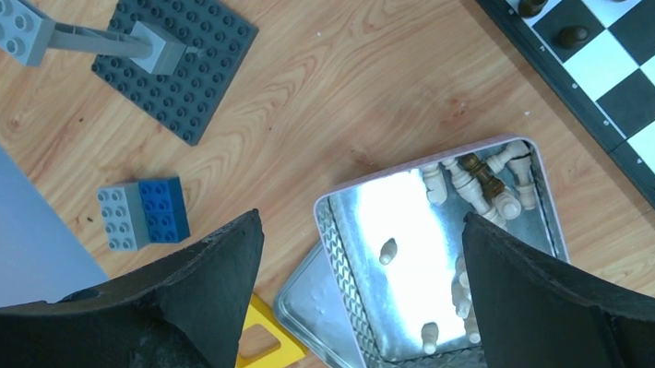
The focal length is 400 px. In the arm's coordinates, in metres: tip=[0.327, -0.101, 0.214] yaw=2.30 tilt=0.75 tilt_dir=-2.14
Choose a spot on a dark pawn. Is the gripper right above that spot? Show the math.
Dark pawn: at (533, 1)
Where the gripper would land: (416, 160)
Offset right in the picture ≈ 0.075 m
Offset up in the picture ≈ 0.109 m
Picture right, in the arm's axes = (cos(yaw), sin(yaw)) = (cos(2.30), sin(2.30)) = (-0.666, 0.746)
Picture up, in the arm's axes = (-sin(yaw), cos(yaw)) = (-0.746, -0.666)
Move = offset right × picture right + offset up × picture up = 0.075 × (-0.666, 0.746) + 0.109 × (-0.746, -0.666) = (-0.131, -0.017) m
Goal = tip + move = (0.327, -0.101) + (-0.131, -0.017) = (0.196, -0.118) m
Distance to move = √((-0.131)² + (-0.017)²) = 0.132 m
Lined up (within 0.02 m)? 0.132 ≥ 0.02, so no
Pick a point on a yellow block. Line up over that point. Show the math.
Yellow block: at (256, 367)
Where the gripper would land: (416, 160)
Offset right in the picture ≈ -0.159 m
Offset up in the picture ≈ -0.227 m
Picture right, in the arm's axes = (cos(yaw), sin(yaw)) = (cos(2.30), sin(2.30)) = (-0.666, 0.746)
Picture up, in the arm's axes = (-sin(yaw), cos(yaw)) = (-0.746, -0.666)
Move = offset right × picture right + offset up × picture up = -0.159 × (-0.666, 0.746) + (-0.227) × (-0.746, -0.666) = (0.275, 0.033) m
Goal = tip + move = (0.327, -0.101) + (0.275, 0.033) = (0.602, -0.068) m
Distance to move = √(0.275² + 0.033²) = 0.277 m
Already lined up (within 0.02 m)? 0.277 ≥ 0.02, so no
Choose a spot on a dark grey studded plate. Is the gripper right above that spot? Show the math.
Dark grey studded plate: at (164, 1)
Where the gripper would land: (416, 160)
Offset right in the picture ≈ -0.230 m
Offset up in the picture ≈ 0.131 m
Picture right, in the arm's axes = (cos(yaw), sin(yaw)) = (cos(2.30), sin(2.30)) = (-0.666, 0.746)
Picture up, in the arm's axes = (-sin(yaw), cos(yaw)) = (-0.746, -0.666)
Move = offset right × picture right + offset up × picture up = -0.230 × (-0.666, 0.746) + 0.131 × (-0.746, -0.666) = (0.055, -0.259) m
Goal = tip + move = (0.327, -0.101) + (0.055, -0.259) = (0.382, -0.360) m
Distance to move = √(0.055² + (-0.259)²) = 0.265 m
Lined up (within 0.02 m)? 0.265 ≥ 0.02, so no
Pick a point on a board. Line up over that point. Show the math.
Board: at (650, 84)
Where the gripper would land: (416, 160)
Offset right in the picture ≈ 0.161 m
Offset up in the picture ≈ 0.059 m
Picture right, in the arm's axes = (cos(yaw), sin(yaw)) = (cos(2.30), sin(2.30)) = (-0.666, 0.746)
Picture up, in the arm's axes = (-sin(yaw), cos(yaw)) = (-0.746, -0.666)
Move = offset right × picture right + offset up × picture up = 0.161 × (-0.666, 0.746) + 0.059 × (-0.746, -0.666) = (-0.151, 0.081) m
Goal = tip + move = (0.327, -0.101) + (-0.151, 0.081) = (0.176, -0.020) m
Distance to move = √((-0.151)² + 0.081²) = 0.171 m
Already lined up (within 0.02 m)? 0.171 ≥ 0.02, so no
